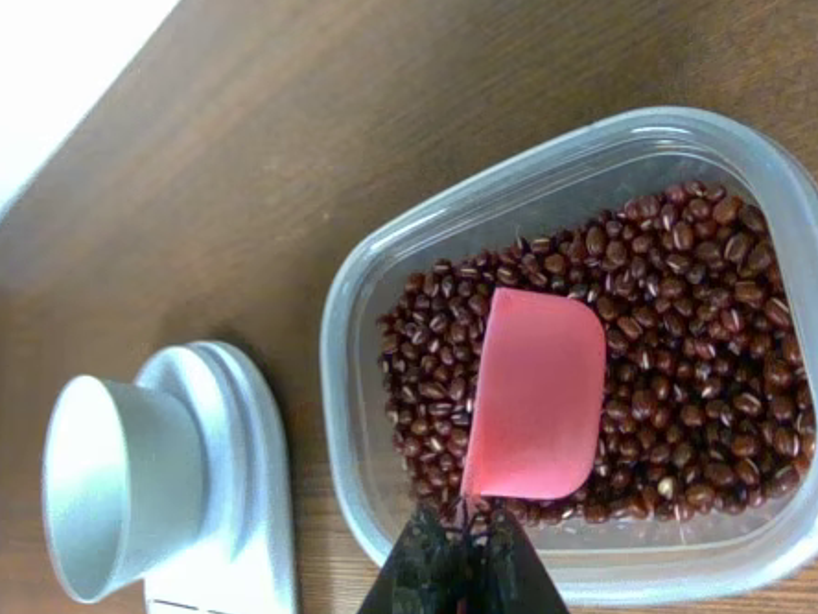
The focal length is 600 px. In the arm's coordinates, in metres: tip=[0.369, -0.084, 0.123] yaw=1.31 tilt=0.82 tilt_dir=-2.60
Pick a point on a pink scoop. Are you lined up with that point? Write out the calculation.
Pink scoop: pixel (540, 384)
Spot straight below the gripper: (676, 473)
Error right in the picture ~ 0.004 m
Error up in the picture ~ 0.025 m
Picture right, in the arm's axes = (cos(yaw), sin(yaw)) = (cos(1.31), sin(1.31)) = (0.258, 0.966)
Picture up, in the arm's axes = (-sin(yaw), cos(yaw)) = (-0.966, 0.258)
Move = error right * picture right + error up * picture up = 0.004 * (0.258, 0.966) + 0.025 * (-0.966, 0.258) = (-0.023, 0.010) m
Target = tip + move = (0.369, -0.084) + (-0.023, 0.010) = (0.346, -0.074) m
Length of the move = sqrt((-0.023)**2 + 0.010**2) = 0.025 m
Lined up (within 0.02 m)? 0.025 >= 0.02, so no
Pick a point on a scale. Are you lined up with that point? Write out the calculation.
Scale: pixel (220, 589)
Spot straight below the gripper: (676, 473)
Error right in the picture ~ -0.278 m
Error up in the picture ~ -0.096 m
Picture right, in the arm's axes = (cos(yaw), sin(yaw)) = (cos(1.31), sin(1.31)) = (0.258, 0.966)
Picture up, in the arm's axes = (-sin(yaw), cos(yaw)) = (-0.966, 0.258)
Move = error right * picture right + error up * picture up = -0.278 * (0.258, 0.966) + (-0.096) * (-0.966, 0.258) = (0.021, -0.293) m
Target = tip + move = (0.369, -0.084) + (0.021, -0.293) = (0.390, -0.377) m
Length of the move = sqrt(0.021**2 + (-0.293)**2) = 0.294 m
Lined up (within 0.02 m)? 0.294 >= 0.02, so no
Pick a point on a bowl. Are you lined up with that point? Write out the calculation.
Bowl: pixel (625, 563)
Spot straight below the gripper: (676, 473)
Error right in the picture ~ -0.003 m
Error up in the picture ~ -0.018 m
Picture right, in the arm's axes = (cos(yaw), sin(yaw)) = (cos(1.31), sin(1.31)) = (0.258, 0.966)
Picture up, in the arm's axes = (-sin(yaw), cos(yaw)) = (-0.966, 0.258)
Move = error right * picture right + error up * picture up = -0.003 * (0.258, 0.966) + (-0.018) * (-0.966, 0.258) = (0.017, -0.008) m
Target = tip + move = (0.369, -0.084) + (0.017, -0.008) = (0.386, -0.092) m
Length of the move = sqrt(0.017**2 + (-0.008)**2) = 0.019 m
Lined up (within 0.02 m)? 0.019 < 0.02, so yes
